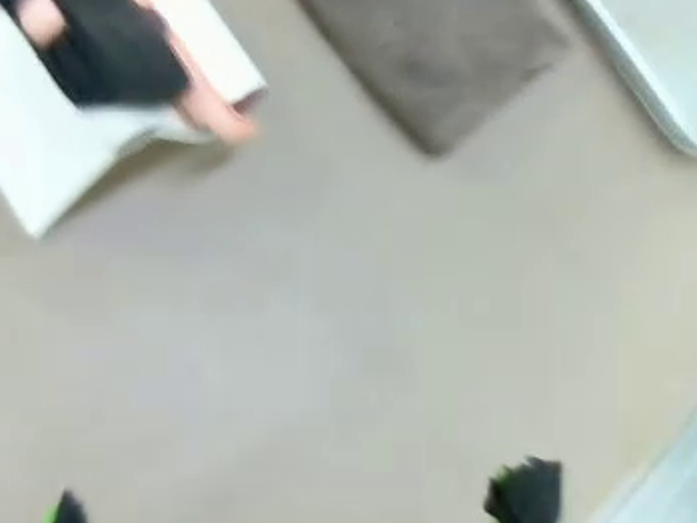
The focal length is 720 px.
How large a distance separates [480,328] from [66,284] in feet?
0.821

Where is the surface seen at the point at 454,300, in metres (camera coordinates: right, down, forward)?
(0.066, 0.024, 0.447)

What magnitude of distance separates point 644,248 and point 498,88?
165 millimetres

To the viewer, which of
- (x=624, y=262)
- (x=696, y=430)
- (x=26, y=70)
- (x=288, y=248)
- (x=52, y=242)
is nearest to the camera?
(x=26, y=70)

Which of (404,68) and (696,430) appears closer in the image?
(404,68)

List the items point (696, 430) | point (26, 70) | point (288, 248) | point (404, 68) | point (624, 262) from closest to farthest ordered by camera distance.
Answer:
1. point (26, 70)
2. point (288, 248)
3. point (404, 68)
4. point (624, 262)
5. point (696, 430)

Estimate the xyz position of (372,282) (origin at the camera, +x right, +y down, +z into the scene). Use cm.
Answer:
(1.4, 1.2, 42.9)

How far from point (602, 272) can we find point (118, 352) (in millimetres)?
334

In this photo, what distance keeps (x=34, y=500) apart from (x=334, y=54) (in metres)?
0.322

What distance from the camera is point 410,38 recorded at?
46.5cm

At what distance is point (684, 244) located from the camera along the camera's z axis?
53.9 cm

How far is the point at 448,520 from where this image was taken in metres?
0.412

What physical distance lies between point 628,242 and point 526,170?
0.101m

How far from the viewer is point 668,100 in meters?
0.536

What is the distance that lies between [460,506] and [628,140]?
0.313 meters

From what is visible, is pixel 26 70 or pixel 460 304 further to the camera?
pixel 460 304

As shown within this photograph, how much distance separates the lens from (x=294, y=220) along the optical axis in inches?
16.49

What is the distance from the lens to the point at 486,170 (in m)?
0.479

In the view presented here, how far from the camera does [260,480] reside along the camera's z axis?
0.377m

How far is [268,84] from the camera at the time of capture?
0.434 meters

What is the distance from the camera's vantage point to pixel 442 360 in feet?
1.425

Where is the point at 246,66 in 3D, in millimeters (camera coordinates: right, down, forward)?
(-53, -104, 370)
